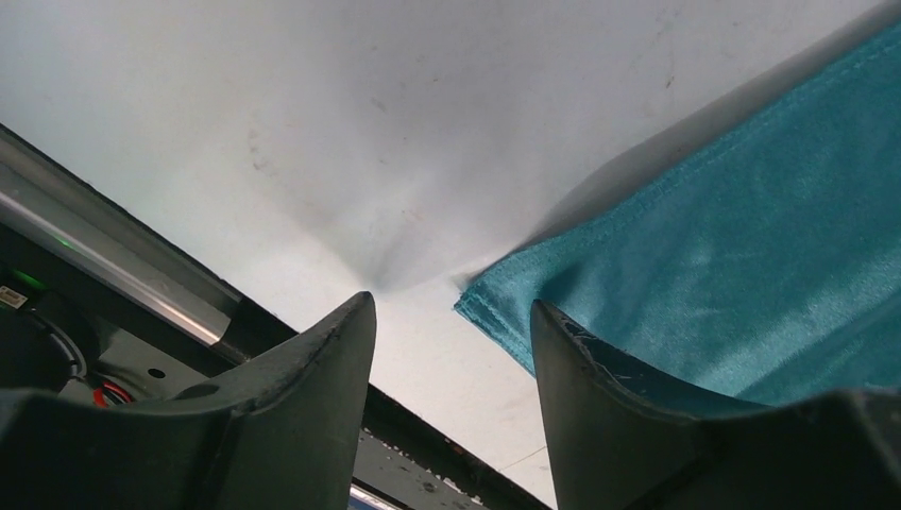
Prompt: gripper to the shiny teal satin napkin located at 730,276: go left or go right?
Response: Going by the photo, right.

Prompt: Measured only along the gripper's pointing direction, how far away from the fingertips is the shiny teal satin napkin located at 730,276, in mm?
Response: 8 millimetres forward.

